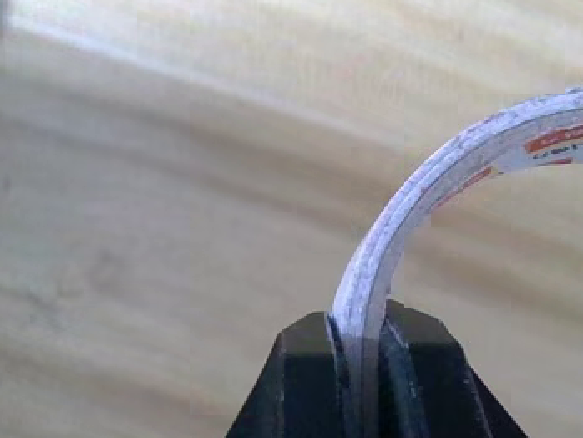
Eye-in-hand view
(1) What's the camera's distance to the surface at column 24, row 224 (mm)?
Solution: Roughly 176 mm from the viewpoint.
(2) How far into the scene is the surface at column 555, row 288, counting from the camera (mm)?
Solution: Approximately 172 mm.
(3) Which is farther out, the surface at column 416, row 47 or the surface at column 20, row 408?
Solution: My answer is the surface at column 416, row 47.
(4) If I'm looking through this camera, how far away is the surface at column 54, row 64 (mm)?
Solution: Looks like 189 mm.
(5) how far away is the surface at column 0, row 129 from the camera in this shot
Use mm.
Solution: Its depth is about 182 mm.
